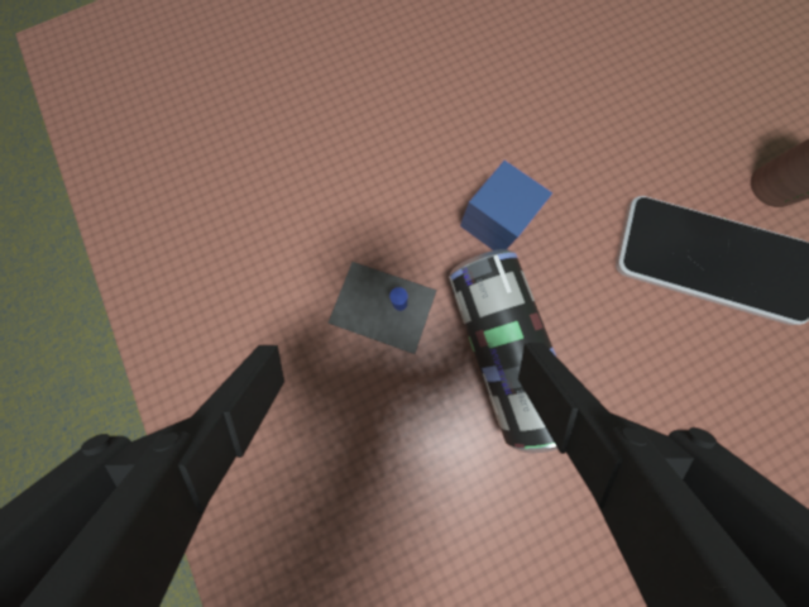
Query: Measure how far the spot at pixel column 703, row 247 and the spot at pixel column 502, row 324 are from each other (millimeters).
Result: 200
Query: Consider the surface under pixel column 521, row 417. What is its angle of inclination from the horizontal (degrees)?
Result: 38
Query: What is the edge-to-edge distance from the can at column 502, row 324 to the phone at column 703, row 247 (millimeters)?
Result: 91
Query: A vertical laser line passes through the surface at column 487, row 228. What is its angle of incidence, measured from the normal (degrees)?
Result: 90
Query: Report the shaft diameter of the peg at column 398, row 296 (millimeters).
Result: 13
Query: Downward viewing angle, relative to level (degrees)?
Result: 80
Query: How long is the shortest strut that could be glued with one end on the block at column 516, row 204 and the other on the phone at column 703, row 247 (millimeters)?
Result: 78
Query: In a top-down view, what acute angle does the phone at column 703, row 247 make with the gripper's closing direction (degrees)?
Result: 19
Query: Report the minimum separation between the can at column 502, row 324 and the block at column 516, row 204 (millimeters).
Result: 7
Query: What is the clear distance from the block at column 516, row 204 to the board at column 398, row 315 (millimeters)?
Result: 59
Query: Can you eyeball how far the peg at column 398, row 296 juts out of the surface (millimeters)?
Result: 29
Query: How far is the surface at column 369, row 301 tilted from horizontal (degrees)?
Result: 0
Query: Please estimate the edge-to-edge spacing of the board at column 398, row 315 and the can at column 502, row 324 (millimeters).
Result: 13
